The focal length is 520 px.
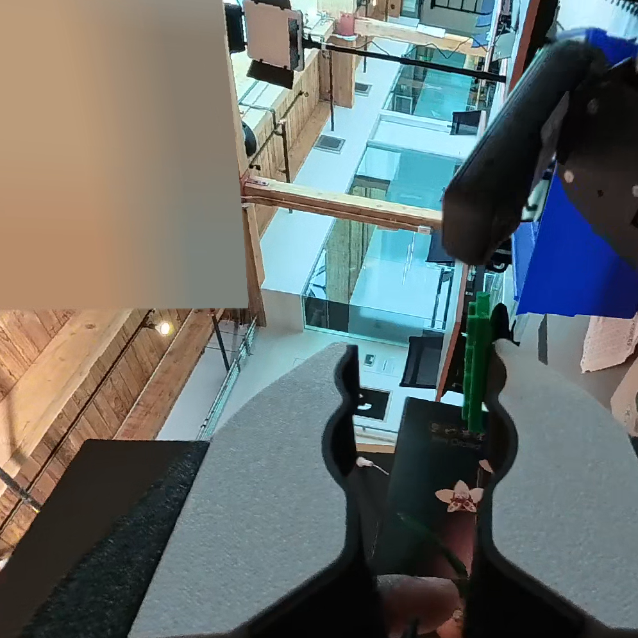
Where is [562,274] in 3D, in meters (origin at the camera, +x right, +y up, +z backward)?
(0.204, 0.034, -0.405)

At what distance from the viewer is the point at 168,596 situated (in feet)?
0.224

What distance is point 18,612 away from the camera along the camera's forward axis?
553 millimetres

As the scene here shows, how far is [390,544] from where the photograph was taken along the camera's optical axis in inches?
14.20

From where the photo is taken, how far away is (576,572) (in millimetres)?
60

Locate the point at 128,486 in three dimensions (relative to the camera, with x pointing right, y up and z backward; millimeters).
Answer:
(-210, -201, -629)

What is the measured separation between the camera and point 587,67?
0.232m

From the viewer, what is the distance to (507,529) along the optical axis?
2.70 inches

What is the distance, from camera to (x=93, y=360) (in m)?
3.986

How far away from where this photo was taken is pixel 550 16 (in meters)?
1.651

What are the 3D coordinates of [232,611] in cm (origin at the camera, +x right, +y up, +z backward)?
(-1.0, -3.8, -6.5)

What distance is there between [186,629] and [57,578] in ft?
1.996

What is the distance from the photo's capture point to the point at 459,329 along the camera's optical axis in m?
2.591
